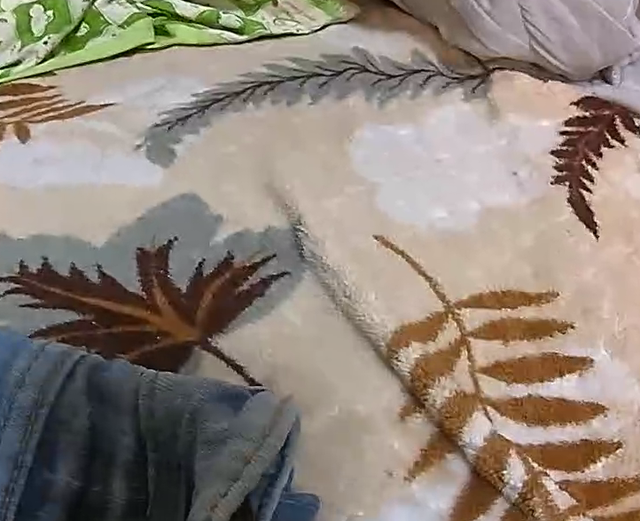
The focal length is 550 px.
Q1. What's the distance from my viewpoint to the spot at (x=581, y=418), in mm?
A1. The spot at (x=581, y=418) sits about 180 millimeters away.

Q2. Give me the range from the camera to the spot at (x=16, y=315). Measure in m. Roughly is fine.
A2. Maybe 0.20 meters.

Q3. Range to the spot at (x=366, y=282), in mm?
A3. 212 millimeters, roughly.

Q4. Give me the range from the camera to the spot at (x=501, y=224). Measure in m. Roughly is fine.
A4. Its depth is about 0.24 meters.

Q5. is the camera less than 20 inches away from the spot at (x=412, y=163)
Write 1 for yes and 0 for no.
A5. 1

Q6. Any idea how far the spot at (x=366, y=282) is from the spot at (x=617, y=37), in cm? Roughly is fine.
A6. Around 24 centimeters.

